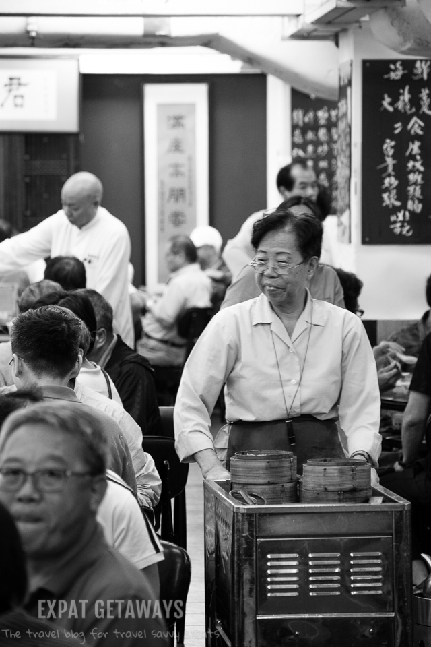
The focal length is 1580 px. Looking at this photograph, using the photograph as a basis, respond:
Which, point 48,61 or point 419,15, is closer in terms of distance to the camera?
point 419,15

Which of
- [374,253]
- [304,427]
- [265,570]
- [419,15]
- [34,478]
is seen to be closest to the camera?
[34,478]

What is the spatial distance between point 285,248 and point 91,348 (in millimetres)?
1414

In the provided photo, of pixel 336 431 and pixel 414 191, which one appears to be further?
pixel 414 191

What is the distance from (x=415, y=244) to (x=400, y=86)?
1.12 metres

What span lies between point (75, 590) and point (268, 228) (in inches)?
111

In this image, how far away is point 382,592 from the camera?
415 cm

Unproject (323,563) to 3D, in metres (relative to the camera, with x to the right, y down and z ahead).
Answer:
(0.28, 0.63, 4.11)

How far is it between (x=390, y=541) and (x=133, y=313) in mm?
10460

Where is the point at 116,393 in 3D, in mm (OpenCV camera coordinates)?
(-358, 253, 5678)

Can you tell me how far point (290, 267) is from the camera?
200 inches

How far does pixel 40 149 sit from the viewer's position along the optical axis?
1801 centimetres

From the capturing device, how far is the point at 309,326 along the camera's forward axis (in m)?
5.14

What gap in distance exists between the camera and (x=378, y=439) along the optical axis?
505cm

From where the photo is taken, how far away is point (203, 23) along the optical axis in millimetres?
11786

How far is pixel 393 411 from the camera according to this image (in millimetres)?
8353

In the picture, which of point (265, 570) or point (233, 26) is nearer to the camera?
point (265, 570)

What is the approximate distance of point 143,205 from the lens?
805 inches

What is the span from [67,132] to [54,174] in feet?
7.12

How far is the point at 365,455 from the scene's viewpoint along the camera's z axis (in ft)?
16.2

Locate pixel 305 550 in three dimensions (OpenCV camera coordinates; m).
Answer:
(0.23, 0.59, 4.10)

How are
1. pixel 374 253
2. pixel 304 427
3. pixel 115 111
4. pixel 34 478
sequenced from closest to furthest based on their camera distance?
pixel 34 478 < pixel 304 427 < pixel 374 253 < pixel 115 111

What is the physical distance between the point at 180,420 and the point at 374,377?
0.65m
